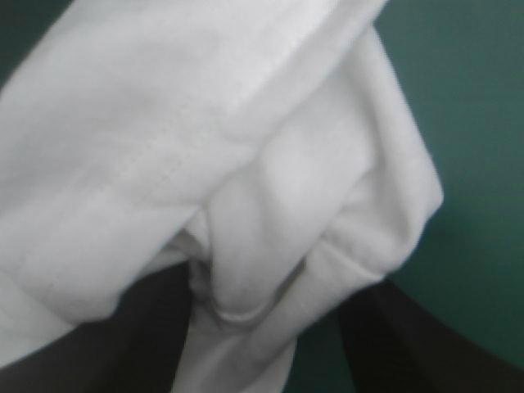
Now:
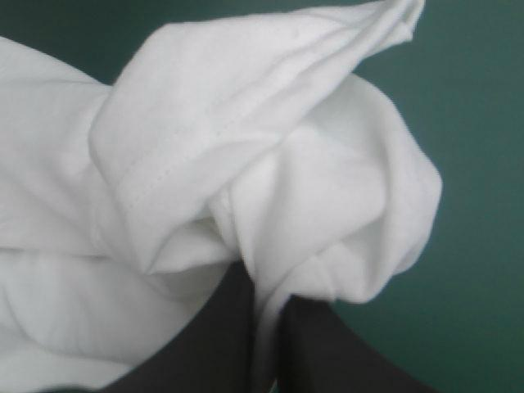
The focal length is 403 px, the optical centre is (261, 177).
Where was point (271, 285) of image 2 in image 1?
moved
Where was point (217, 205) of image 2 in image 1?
moved
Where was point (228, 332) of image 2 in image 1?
on the gripper
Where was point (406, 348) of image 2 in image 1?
out of view
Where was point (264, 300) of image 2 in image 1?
moved
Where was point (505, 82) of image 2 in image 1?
out of view
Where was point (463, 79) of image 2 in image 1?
out of view
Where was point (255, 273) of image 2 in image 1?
moved
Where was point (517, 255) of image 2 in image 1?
out of view
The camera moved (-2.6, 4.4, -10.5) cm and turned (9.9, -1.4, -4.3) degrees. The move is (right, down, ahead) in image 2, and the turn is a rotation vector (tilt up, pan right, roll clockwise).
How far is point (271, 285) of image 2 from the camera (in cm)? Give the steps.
In image 1: it moved, so can't triangulate
Estimated depth ~ 9.8 cm
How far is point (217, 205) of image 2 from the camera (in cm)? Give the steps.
In image 1: it moved, so can't triangulate
Estimated depth ~ 10.7 cm
